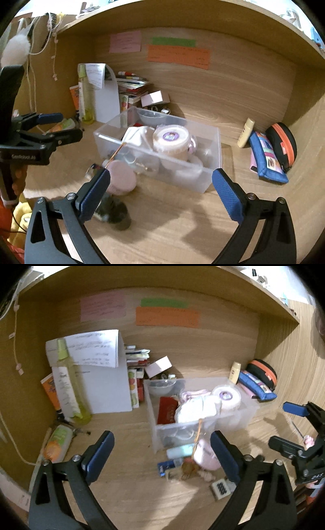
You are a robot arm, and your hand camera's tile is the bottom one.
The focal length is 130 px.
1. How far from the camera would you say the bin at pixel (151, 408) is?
The bin at pixel (151, 408) sits about 22.0 cm away.
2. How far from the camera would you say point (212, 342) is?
Point (212, 342) sits about 39.5 cm away.
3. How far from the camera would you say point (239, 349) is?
Point (239, 349) sits about 42.3 cm away.
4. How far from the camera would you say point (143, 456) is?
Point (143, 456) sits about 21.8 cm away.
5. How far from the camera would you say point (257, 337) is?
Point (257, 337) sits about 39.7 cm away.
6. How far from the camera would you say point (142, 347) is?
Point (142, 347) sits about 36.5 cm away.
